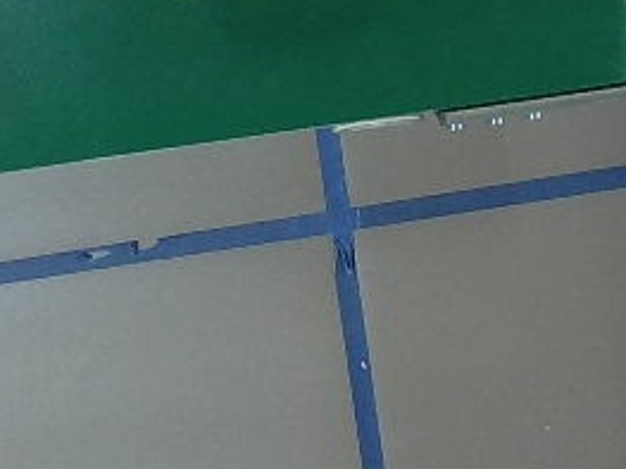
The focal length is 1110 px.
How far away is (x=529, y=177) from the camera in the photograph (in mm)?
474

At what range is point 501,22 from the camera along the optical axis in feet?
1.24

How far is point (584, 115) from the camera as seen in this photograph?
0.47 metres

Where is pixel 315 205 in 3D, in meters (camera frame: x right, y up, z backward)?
(0.001, 0.012, -0.474)

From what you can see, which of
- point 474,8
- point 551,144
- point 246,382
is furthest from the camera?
point 246,382

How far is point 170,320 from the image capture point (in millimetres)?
490

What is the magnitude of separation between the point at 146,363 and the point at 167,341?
14mm

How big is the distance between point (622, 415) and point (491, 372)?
2.50 inches

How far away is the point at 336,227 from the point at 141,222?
0.274 ft

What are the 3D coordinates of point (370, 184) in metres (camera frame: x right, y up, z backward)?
(0.024, 0.021, -0.472)

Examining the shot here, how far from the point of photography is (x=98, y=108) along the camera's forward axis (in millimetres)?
385

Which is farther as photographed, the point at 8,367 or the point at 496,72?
the point at 8,367

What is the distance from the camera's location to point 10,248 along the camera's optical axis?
1.564 feet

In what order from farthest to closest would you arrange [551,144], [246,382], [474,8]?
[246,382], [551,144], [474,8]

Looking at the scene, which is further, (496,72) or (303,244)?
(303,244)

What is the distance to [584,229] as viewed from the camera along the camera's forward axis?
0.48 metres

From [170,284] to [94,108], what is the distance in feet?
0.40

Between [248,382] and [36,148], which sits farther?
[248,382]

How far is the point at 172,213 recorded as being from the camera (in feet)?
1.55

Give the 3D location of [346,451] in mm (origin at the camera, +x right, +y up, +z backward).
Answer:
(15, -97, -514)

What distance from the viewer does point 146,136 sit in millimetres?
388

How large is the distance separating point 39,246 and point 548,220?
21.9cm

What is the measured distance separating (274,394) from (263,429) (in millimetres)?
18
